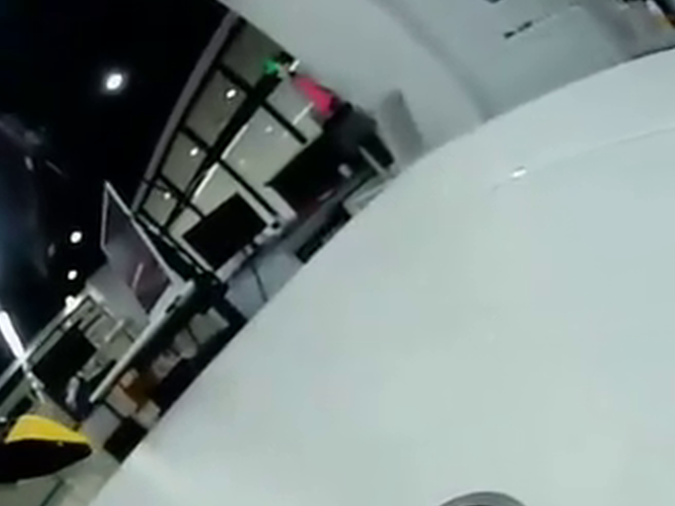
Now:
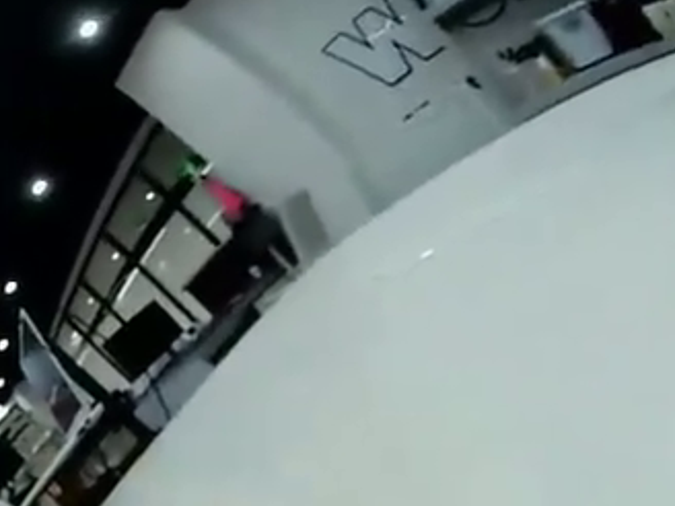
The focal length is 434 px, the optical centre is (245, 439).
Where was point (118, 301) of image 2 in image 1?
[196, 195]
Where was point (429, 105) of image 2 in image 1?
[532, 26]
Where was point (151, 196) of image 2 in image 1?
[232, 93]
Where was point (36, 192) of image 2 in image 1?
[110, 86]
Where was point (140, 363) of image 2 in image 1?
[223, 252]
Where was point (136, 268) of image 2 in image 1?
[217, 162]
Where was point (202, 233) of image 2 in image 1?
[288, 130]
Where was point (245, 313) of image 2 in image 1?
[333, 212]
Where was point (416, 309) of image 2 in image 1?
[569, 202]
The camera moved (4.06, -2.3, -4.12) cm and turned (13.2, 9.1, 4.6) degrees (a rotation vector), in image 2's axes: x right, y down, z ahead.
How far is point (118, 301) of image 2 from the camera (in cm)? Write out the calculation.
Same point in image 1: (196, 195)
Lens distortion: too large to triangulate
Depth by eye ≈ 387.6 cm
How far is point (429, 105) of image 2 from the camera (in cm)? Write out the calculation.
Same point in image 1: (532, 26)
Lens distortion: too large to triangulate
Depth by eye ≈ 141.6 cm
